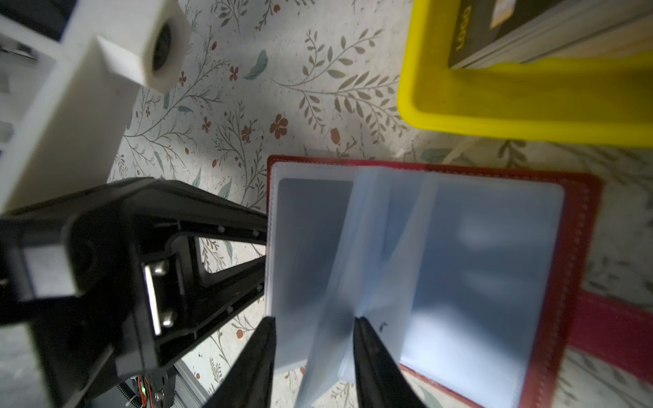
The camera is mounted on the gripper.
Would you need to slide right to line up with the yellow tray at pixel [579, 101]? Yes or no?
Yes
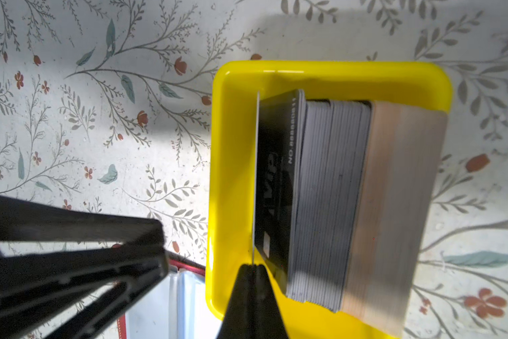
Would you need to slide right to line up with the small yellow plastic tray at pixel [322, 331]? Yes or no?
Yes
